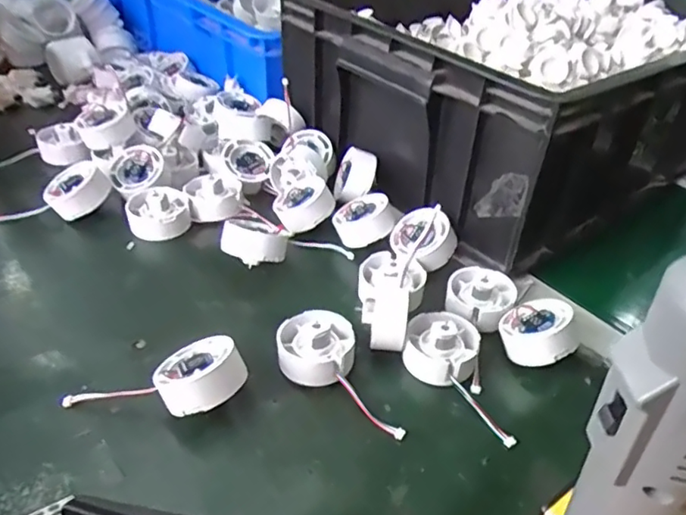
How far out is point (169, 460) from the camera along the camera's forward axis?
350 millimetres

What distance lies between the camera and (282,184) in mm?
576

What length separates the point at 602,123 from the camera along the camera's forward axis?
1.515ft

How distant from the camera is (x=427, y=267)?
0.493 m

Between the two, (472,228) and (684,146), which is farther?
(684,146)

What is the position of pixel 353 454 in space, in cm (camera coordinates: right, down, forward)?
(0.7, 12.5, 36.2)

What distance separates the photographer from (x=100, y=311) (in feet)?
1.636

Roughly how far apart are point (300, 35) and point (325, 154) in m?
0.123

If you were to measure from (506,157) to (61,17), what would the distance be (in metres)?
0.750

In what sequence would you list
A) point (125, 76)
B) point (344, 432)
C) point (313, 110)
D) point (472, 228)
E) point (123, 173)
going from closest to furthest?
point (344, 432)
point (472, 228)
point (123, 173)
point (313, 110)
point (125, 76)

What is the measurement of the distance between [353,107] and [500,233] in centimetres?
20.1

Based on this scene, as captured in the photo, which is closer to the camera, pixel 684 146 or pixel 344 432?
pixel 344 432

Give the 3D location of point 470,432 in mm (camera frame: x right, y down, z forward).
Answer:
(83, 114, 369)

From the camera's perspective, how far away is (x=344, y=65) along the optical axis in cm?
55.0

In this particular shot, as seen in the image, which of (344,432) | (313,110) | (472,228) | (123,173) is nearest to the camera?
(344,432)

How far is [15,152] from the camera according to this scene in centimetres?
63.3

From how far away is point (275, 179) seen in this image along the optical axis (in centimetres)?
59.5

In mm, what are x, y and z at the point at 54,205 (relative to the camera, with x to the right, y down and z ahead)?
(-263, -47, 545)

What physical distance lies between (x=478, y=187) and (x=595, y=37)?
0.301 m

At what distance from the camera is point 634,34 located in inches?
25.12

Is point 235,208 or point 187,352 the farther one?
point 235,208

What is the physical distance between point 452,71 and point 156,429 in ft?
1.142

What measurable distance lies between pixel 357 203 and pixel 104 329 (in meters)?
0.250
